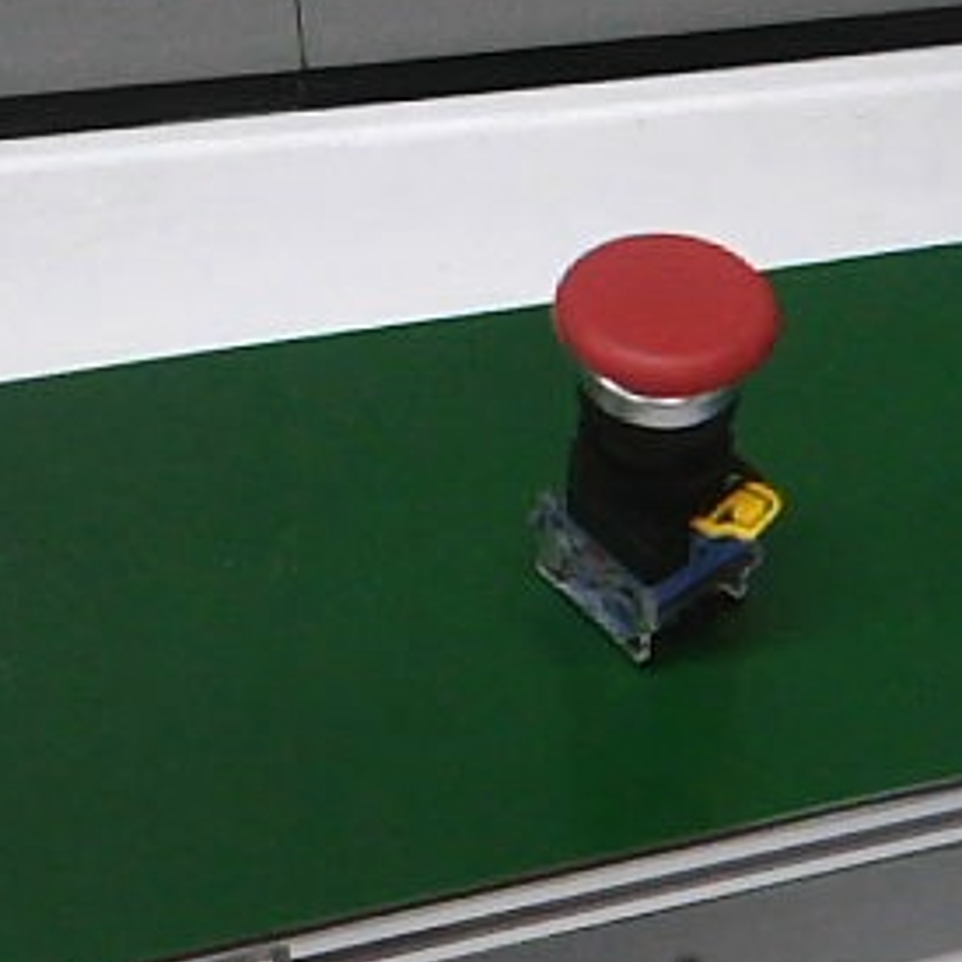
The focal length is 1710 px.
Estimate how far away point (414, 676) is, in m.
0.332
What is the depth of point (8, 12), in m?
0.503
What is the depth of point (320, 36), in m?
0.537
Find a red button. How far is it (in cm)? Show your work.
Location: (666, 316)
Edge pixels: (554, 316), (778, 316)
Apparent size = 778 − 554 = 224 px
Actual size ≈ 3.6 cm
Depth = focal length × actual size / apparent size = 1710 × 3.6 / 224 = 27.5 cm
